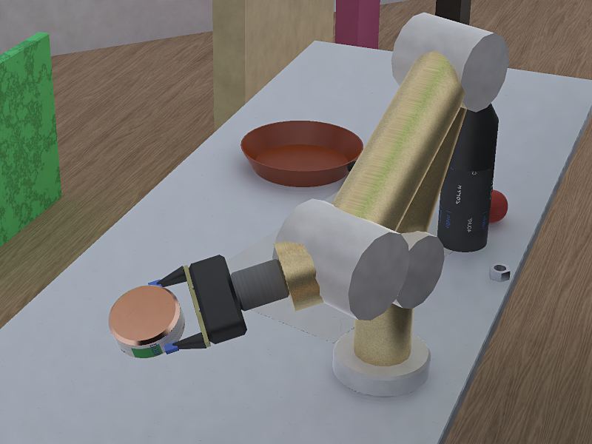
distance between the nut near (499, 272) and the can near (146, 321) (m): 0.83
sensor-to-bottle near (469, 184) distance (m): 2.16
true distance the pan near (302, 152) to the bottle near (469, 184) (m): 0.50
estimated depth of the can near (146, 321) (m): 1.47
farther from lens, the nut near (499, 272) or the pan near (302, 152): pan
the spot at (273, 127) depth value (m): 2.59
